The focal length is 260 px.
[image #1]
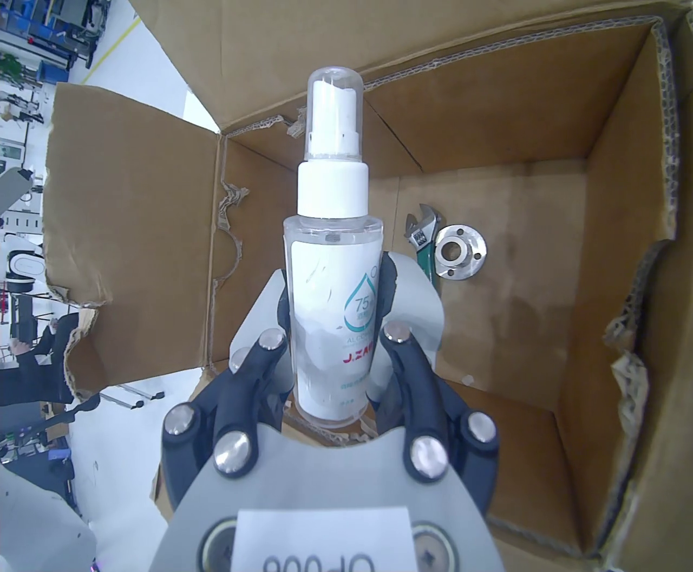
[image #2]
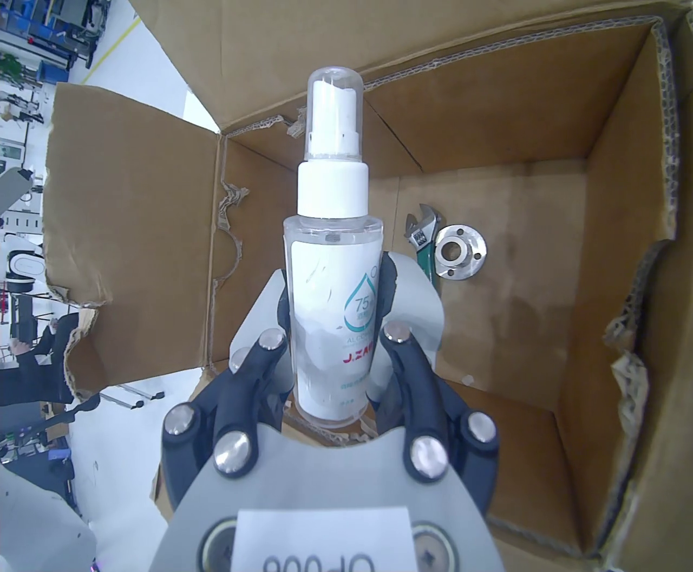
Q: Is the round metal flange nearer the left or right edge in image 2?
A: right
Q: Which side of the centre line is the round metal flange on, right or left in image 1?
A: right
